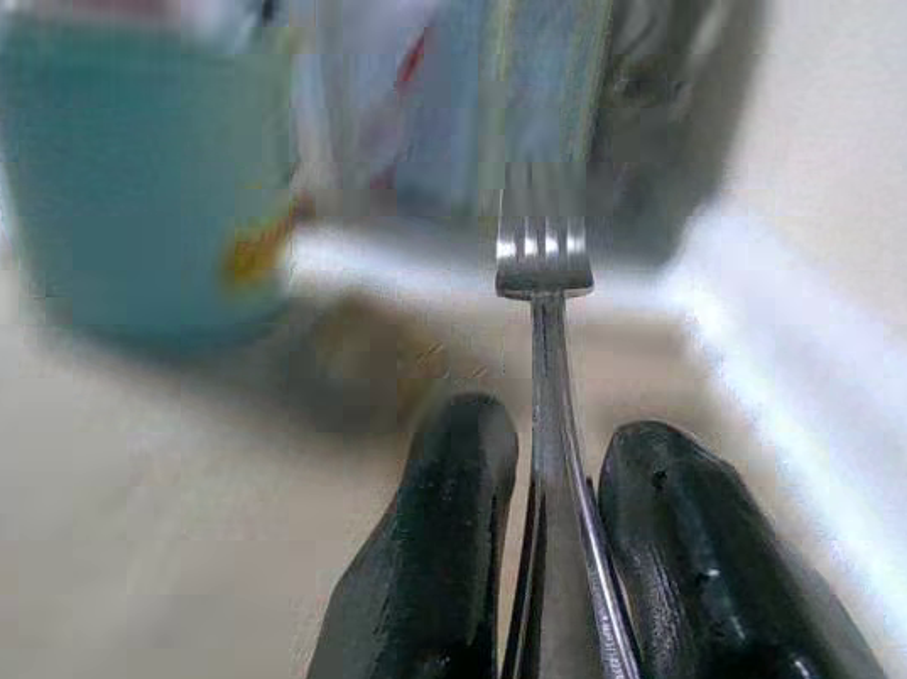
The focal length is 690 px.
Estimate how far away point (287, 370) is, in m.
0.174
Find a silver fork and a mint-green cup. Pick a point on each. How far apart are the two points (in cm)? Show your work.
Silver fork: pixel (544, 266), depth ≈ 17.2 cm
Mint-green cup: pixel (146, 139), depth ≈ 15.1 cm
Difference across the image ≈ 9.3 cm
Depth difference = 17.2 - 15.1 = 2.1 cm
Total distance = √(difference across the image² + depth difference²) = √(9.3² + 2.1²) = 9.5 cm
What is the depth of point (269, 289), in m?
0.205
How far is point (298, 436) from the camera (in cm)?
15.0
